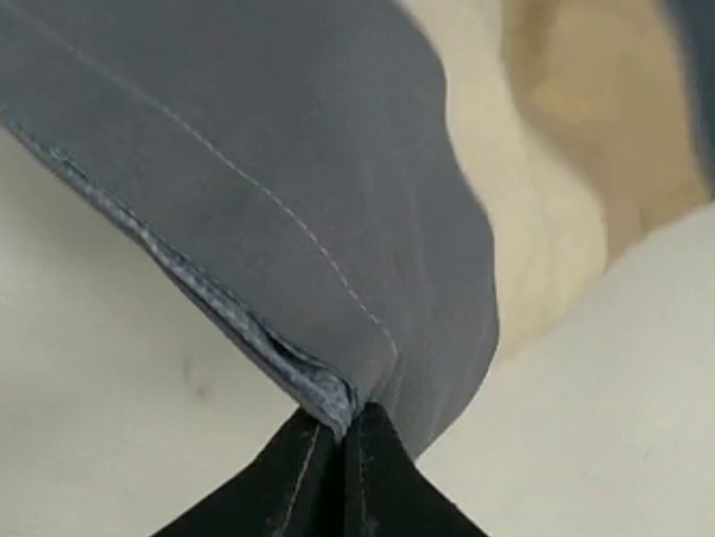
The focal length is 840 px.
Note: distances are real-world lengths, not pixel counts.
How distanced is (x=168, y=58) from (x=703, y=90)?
8.92 inches

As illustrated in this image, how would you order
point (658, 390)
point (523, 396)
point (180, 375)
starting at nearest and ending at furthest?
point (180, 375) < point (523, 396) < point (658, 390)

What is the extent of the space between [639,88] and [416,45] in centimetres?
10.2

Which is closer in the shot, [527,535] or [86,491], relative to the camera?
[86,491]

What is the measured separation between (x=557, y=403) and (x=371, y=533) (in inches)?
12.53

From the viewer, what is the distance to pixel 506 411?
375mm

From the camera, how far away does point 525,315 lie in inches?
13.23

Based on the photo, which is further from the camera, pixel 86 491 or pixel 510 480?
pixel 510 480

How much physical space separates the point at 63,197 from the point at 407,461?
228 mm

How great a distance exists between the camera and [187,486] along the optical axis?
0.326 meters

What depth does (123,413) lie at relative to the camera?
316mm

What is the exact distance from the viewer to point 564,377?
38.6 cm

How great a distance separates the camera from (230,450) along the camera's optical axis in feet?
1.089

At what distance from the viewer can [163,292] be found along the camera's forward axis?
318 millimetres

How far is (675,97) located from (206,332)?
0.713 ft

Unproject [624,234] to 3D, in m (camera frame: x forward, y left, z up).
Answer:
(0.356, -0.114, 0.014)

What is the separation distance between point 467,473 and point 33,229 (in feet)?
0.680

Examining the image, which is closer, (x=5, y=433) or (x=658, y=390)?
(x=5, y=433)

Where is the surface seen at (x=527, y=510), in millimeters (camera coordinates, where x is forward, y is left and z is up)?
(387, -80, -114)

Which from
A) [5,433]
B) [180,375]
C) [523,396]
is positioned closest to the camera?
[5,433]

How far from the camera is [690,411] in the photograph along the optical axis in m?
0.422

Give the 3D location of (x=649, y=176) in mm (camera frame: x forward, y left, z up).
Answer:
(355, -124, 39)

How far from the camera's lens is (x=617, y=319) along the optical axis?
15.56 inches
